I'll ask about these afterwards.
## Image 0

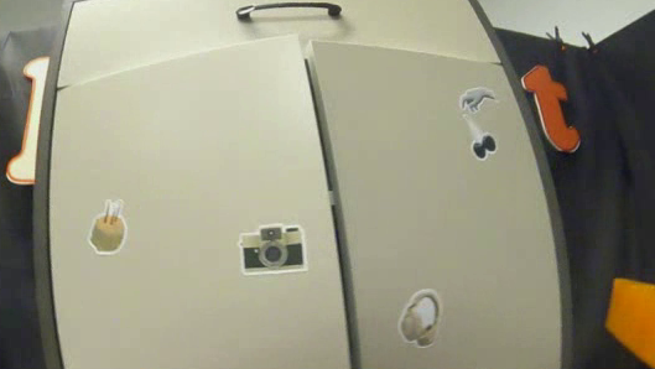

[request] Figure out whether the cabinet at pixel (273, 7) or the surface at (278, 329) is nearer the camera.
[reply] surface at (278, 329)
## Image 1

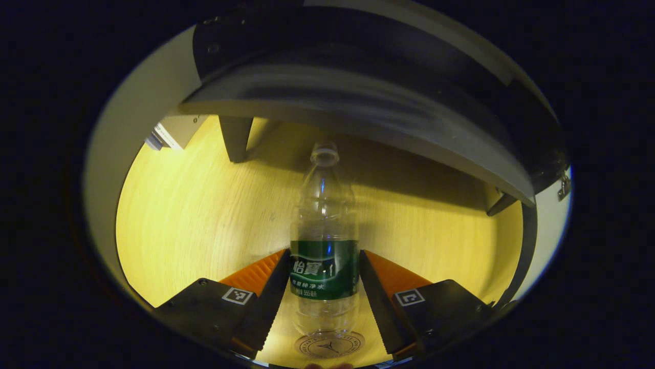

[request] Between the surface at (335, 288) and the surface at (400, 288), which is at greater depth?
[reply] surface at (335, 288)
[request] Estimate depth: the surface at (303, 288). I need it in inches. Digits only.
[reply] 3.8
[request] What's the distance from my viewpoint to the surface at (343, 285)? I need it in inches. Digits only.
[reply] 3.8
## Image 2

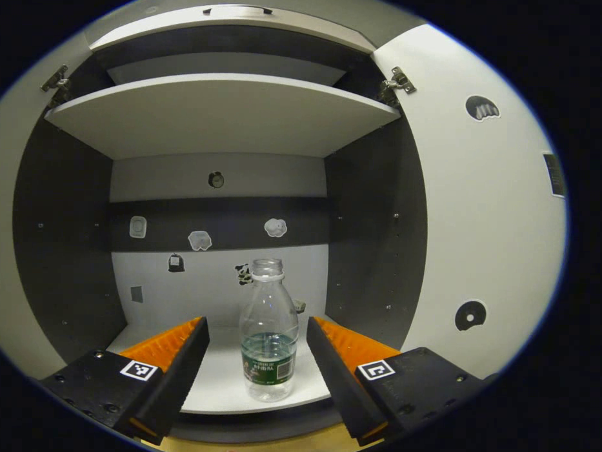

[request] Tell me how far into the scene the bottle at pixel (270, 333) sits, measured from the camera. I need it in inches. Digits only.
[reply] 6.5
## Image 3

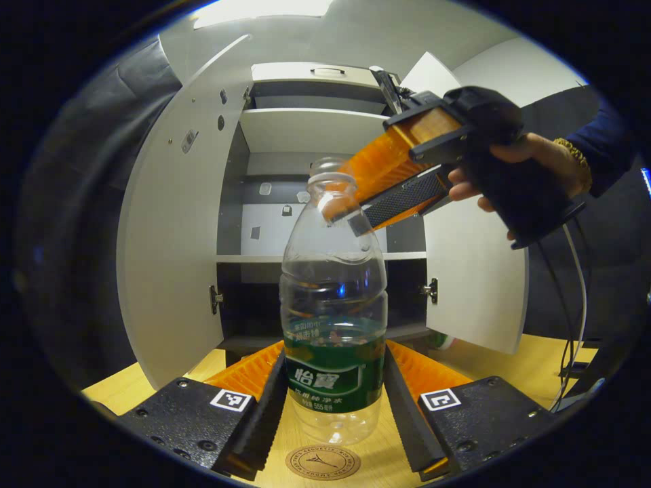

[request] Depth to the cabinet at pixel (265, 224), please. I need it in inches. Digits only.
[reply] 25.8
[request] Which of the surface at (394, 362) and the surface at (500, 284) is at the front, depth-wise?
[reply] surface at (394, 362)
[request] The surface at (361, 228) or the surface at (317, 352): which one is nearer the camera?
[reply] surface at (317, 352)
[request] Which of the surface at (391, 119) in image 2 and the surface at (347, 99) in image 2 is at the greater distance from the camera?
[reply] surface at (391, 119) in image 2
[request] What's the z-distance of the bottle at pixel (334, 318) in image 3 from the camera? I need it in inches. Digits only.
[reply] 4.0
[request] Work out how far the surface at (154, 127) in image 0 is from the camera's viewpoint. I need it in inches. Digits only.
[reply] 11.6
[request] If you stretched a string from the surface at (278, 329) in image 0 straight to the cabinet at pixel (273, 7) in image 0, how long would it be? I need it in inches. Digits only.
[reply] 13.6
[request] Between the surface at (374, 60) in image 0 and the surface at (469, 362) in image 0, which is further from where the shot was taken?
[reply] surface at (374, 60) in image 0
